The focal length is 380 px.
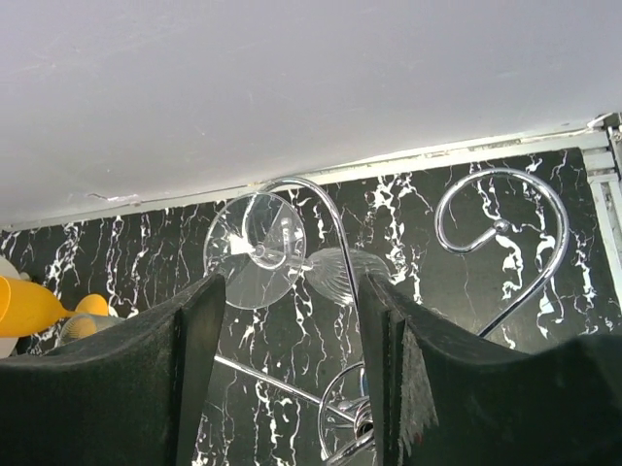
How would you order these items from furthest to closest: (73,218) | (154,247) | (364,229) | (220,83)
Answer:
(73,218)
(154,247)
(364,229)
(220,83)

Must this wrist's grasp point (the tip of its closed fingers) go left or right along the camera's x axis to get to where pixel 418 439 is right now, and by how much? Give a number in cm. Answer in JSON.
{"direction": "right", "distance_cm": 3.0}

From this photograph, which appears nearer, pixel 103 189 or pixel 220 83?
pixel 220 83

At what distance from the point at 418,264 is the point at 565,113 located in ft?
0.88

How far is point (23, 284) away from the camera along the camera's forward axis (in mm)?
515

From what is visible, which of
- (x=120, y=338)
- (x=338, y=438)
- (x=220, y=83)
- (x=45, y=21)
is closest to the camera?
(x=120, y=338)

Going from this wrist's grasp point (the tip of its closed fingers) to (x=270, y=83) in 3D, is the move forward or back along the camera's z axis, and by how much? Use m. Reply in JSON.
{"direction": "forward", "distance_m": 0.277}

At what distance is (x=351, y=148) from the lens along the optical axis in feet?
1.81

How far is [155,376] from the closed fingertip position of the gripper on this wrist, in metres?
0.08

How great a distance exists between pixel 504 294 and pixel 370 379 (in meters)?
0.40

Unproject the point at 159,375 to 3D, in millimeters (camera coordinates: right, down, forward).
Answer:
(-32, 29, 80)

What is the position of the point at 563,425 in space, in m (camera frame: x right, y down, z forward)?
(0.026, 0.020, 0.040)

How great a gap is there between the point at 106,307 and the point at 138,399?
2.138ft

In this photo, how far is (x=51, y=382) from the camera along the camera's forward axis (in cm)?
4.6

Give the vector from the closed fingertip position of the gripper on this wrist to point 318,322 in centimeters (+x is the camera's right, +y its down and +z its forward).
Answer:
(1.7, 10.0, 37.0)

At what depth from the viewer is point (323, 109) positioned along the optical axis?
47.1cm

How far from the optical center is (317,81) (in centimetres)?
42.6

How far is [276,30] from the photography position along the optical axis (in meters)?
0.36

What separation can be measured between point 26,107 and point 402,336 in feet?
1.79

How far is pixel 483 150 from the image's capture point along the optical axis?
518mm

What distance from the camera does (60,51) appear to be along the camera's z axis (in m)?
0.38

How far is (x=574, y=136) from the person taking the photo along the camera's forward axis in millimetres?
491

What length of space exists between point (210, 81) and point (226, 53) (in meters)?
0.04

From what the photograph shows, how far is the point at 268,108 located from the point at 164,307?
405mm

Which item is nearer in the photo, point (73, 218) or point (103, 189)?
point (103, 189)

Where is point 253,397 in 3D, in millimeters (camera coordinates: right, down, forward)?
(-80, 219, 518)

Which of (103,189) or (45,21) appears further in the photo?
(103,189)
